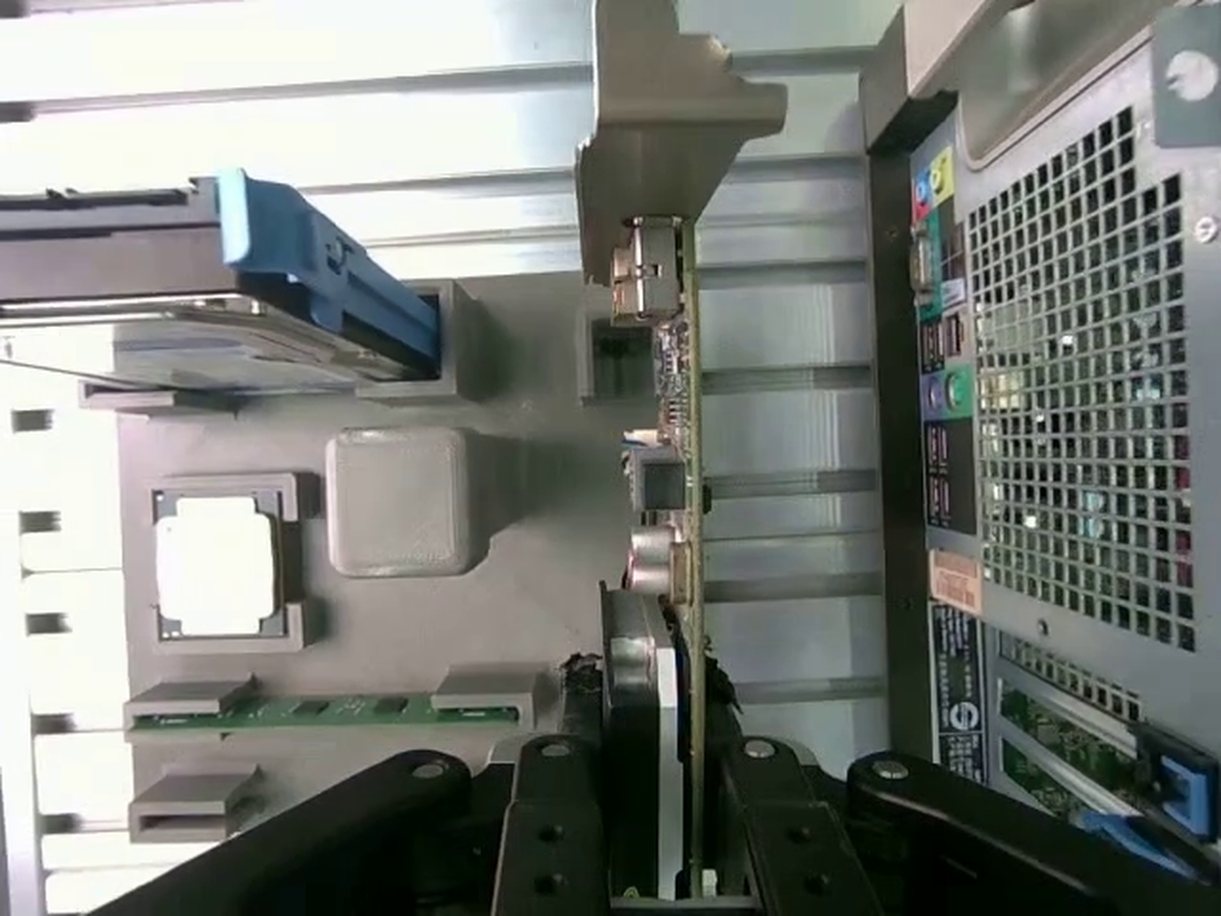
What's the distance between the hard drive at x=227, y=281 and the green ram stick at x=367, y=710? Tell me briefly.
Around 18.4cm, point to point.
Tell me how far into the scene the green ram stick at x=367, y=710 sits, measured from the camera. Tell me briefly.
The camera is 26.8cm from the green ram stick at x=367, y=710.
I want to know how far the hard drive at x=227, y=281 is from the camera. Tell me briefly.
Roughly 13.0cm.
